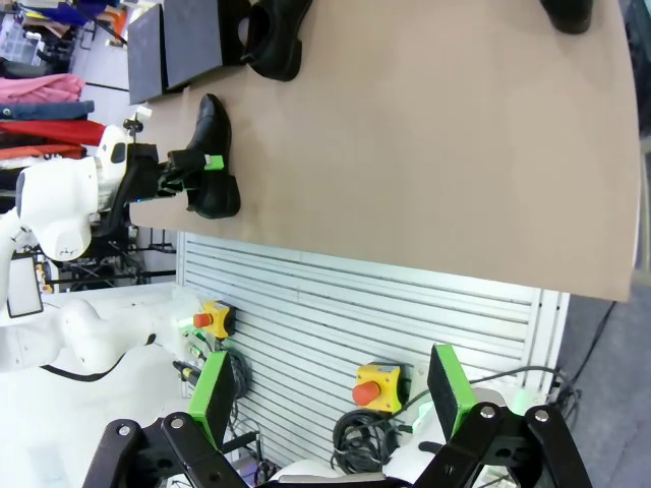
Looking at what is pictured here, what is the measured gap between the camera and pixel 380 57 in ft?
1.607

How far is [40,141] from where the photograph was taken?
1.533m

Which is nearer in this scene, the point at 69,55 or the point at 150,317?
the point at 150,317

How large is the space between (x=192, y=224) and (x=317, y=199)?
1.203 feet

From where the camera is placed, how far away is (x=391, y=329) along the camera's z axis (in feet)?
2.183

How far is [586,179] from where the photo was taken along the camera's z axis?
13.39 inches

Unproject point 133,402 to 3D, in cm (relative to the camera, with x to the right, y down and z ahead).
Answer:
(-76.9, 60.6, 126.8)

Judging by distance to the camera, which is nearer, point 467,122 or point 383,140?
point 467,122

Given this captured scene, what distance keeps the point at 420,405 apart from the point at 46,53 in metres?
6.552

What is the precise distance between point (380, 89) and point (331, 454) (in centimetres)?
76.5

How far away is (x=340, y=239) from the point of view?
556mm

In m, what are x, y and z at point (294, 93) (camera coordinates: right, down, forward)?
(-0.051, -0.275, 0.597)

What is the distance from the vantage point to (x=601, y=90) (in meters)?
0.313

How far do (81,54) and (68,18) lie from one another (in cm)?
100.8

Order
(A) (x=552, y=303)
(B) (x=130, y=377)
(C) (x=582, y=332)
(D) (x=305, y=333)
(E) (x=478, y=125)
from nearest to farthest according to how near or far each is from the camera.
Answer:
(E) (x=478, y=125) < (A) (x=552, y=303) < (D) (x=305, y=333) < (C) (x=582, y=332) < (B) (x=130, y=377)

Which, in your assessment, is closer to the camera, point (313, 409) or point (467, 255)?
point (467, 255)

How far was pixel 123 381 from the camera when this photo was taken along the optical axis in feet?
4.091

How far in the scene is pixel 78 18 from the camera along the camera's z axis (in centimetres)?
351.3

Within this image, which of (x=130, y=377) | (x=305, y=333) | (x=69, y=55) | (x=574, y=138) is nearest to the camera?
(x=574, y=138)

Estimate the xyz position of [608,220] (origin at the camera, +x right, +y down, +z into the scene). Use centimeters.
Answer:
(32.0, -3.6, 32.7)

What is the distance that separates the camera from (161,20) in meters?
0.711

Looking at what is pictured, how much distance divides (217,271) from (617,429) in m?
1.521

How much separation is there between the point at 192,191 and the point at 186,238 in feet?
1.513
